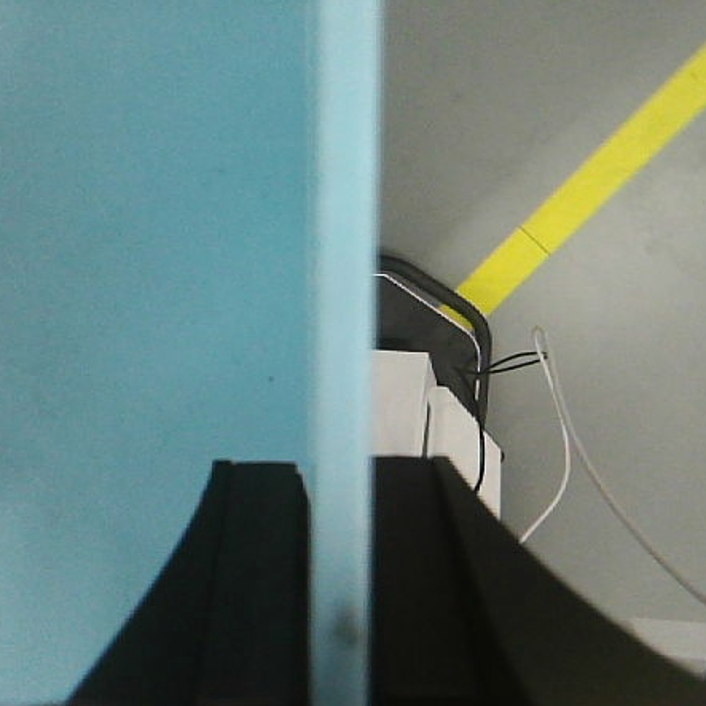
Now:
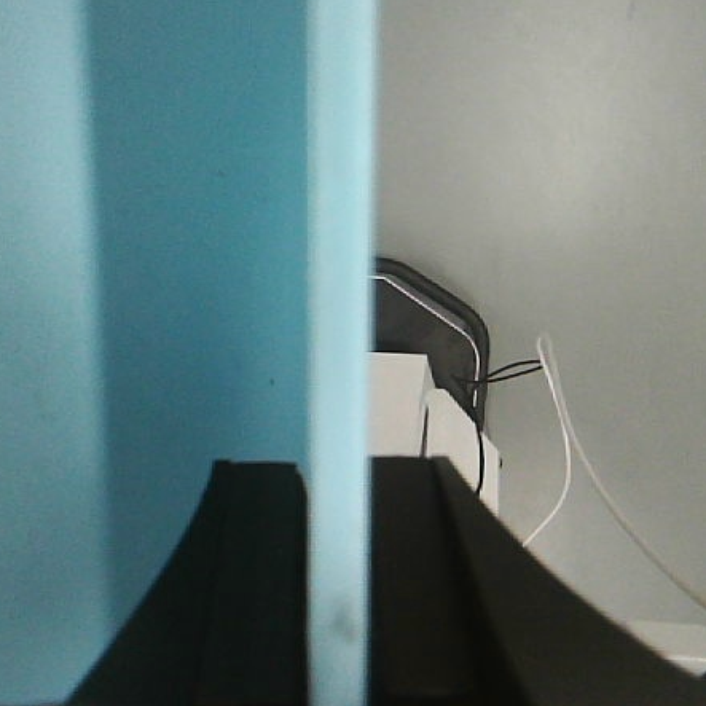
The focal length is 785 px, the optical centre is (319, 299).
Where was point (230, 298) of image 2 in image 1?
[226, 291]
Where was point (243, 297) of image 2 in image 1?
[239, 289]
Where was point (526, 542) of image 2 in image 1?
[525, 537]
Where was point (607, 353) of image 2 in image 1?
[608, 348]
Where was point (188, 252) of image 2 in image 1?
[186, 245]
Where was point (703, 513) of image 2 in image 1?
[703, 509]
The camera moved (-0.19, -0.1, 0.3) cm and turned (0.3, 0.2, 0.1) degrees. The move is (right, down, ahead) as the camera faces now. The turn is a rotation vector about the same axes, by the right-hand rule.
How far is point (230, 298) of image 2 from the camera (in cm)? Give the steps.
In image 1: (226, 291)
Lens distortion: small
With the camera's turn undone = (226, 291) rotated by (-0.3, -0.2, -0.1) degrees = (223, 295)
Shift in x = 223 - 230 = -7 px, too small to triangulate
Estimated depth ~ 20.3 cm
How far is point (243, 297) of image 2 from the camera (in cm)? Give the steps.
In image 1: (239, 289)
Lens distortion: small
With the camera's turn undone = (239, 289) rotated by (-0.3, -0.2, -0.1) degrees = (236, 293)
Shift in x = 236 - 243 = -7 px, too small to triangulate
Estimated depth ~ 20.3 cm
